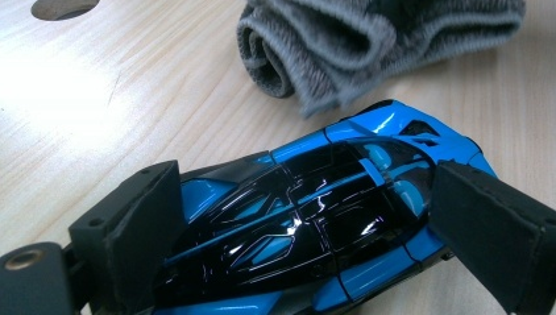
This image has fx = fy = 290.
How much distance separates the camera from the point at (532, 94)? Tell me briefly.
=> 0.169 metres.
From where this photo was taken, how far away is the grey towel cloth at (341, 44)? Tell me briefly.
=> The grey towel cloth at (341, 44) sits about 0.126 metres away.
